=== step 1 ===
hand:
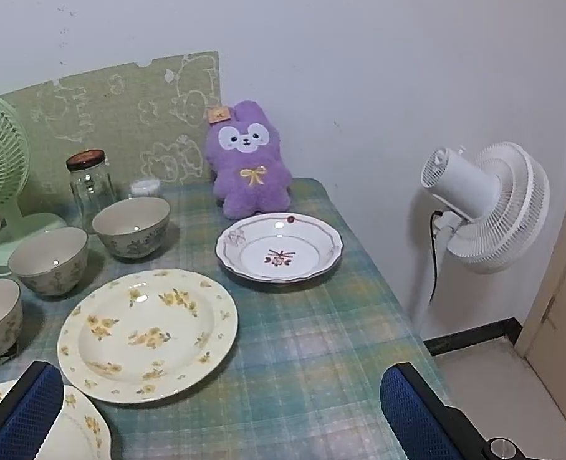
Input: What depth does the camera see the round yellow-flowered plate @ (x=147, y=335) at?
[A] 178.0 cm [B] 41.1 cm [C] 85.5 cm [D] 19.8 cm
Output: B
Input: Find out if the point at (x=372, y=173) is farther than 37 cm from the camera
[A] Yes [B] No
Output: A
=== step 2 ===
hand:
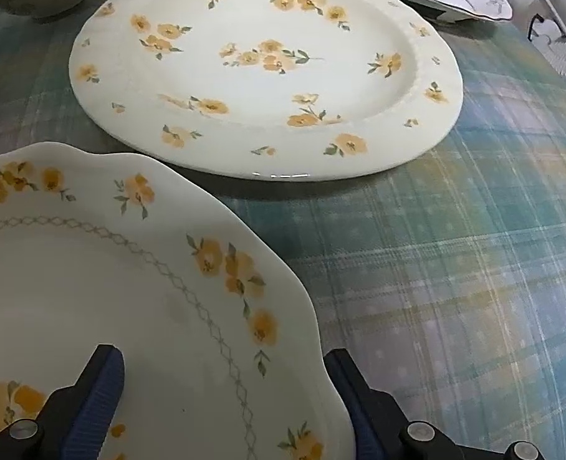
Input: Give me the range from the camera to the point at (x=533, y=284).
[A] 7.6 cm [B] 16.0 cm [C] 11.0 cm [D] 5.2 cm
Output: B
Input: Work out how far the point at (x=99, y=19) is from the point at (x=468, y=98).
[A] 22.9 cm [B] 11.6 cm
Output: A
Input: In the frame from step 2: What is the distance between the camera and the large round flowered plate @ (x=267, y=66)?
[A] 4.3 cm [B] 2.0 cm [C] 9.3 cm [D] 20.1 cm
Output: D
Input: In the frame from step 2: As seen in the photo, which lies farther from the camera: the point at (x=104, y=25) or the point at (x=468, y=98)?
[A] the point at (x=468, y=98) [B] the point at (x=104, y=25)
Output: A
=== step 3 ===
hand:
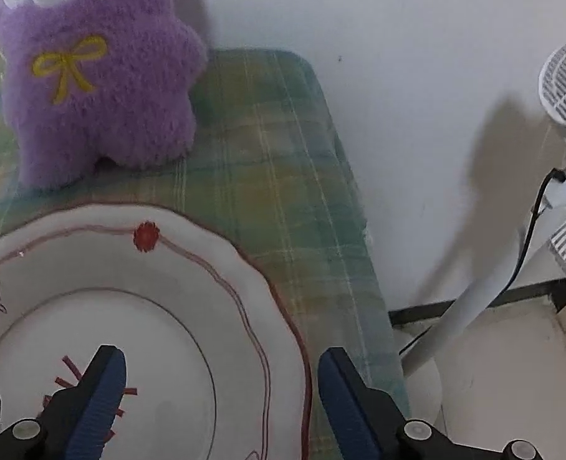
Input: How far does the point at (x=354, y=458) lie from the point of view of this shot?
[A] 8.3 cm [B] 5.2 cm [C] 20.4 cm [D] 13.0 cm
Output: A
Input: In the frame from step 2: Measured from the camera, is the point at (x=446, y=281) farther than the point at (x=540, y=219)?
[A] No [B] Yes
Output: A
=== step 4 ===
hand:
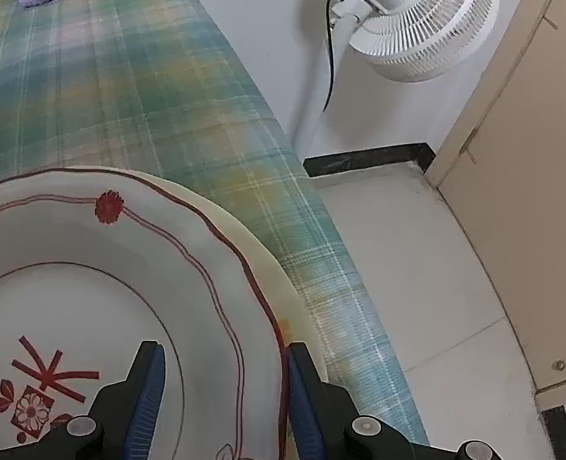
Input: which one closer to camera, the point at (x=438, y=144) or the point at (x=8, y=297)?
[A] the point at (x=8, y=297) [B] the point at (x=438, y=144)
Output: A
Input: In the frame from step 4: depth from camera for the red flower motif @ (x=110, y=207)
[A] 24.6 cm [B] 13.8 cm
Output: B
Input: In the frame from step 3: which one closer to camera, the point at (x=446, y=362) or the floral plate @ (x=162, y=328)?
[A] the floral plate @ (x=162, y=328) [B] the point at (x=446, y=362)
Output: A
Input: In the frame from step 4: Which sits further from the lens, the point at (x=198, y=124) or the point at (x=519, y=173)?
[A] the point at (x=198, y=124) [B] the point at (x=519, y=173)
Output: B
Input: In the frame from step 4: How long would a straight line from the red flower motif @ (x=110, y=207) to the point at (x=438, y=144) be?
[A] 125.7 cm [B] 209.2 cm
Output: A
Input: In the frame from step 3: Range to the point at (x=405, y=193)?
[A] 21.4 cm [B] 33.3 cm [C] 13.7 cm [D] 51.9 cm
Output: D
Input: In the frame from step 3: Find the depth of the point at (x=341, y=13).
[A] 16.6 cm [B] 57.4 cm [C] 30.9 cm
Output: C
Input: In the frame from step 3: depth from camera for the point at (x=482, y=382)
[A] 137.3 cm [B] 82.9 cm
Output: B
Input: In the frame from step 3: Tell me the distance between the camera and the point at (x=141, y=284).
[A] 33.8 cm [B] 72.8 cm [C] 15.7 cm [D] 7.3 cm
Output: C
